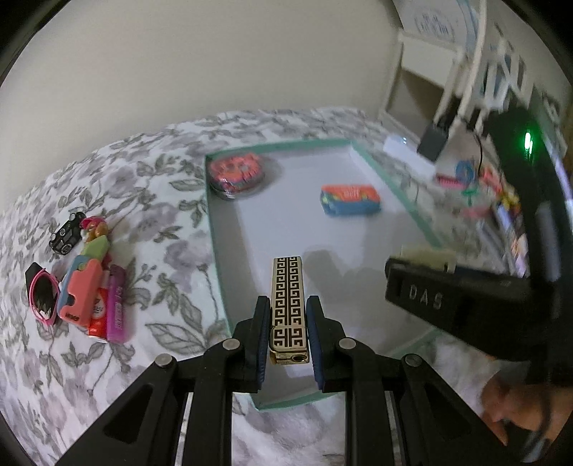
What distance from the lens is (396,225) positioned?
250mm

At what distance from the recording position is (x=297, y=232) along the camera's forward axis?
0.23 meters

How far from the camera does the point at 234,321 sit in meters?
0.17

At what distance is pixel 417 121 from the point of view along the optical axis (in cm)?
56.6

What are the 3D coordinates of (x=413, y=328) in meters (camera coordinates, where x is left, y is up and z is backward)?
(-0.124, -0.080, -0.177)

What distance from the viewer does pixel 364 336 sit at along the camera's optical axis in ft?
0.57

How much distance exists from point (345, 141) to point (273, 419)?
1.200ft

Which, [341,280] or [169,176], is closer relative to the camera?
[341,280]

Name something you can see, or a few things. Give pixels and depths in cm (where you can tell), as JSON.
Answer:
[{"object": "teal-rimmed tray", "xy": [214, 229]}, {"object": "gold patterned lighter", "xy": [289, 305], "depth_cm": 11.6}]

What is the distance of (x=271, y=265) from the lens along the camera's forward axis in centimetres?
20.9

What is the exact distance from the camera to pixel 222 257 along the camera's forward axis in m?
0.21

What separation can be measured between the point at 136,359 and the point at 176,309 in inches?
2.55

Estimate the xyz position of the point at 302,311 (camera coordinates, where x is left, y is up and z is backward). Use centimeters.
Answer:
(-0.9, -3.4, -11.2)

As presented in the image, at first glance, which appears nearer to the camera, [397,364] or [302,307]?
[397,364]

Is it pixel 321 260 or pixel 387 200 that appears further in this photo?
pixel 387 200

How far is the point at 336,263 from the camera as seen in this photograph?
0.21 meters

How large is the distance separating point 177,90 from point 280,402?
54.5 centimetres

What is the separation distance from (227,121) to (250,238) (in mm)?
303
